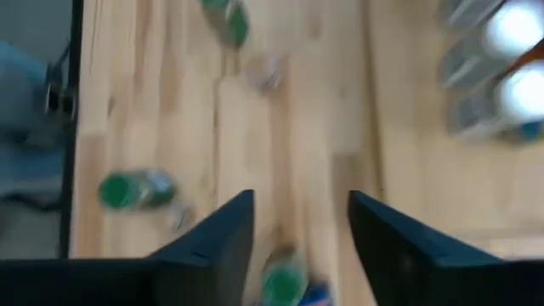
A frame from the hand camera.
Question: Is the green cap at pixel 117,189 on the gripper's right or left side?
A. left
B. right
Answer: A. left

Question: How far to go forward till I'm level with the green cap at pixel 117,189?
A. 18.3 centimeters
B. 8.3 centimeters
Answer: A. 18.3 centimeters

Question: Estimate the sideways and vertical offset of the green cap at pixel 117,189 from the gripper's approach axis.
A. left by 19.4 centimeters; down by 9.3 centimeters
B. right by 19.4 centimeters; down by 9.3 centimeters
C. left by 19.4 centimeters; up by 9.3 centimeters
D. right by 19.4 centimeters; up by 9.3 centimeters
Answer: A. left by 19.4 centimeters; down by 9.3 centimeters

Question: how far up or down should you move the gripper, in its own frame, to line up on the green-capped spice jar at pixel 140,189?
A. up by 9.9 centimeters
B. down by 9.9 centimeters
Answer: B. down by 9.9 centimeters

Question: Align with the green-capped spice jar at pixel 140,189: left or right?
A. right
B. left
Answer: B. left

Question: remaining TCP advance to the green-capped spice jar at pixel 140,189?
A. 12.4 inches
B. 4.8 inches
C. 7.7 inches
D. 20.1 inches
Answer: C. 7.7 inches

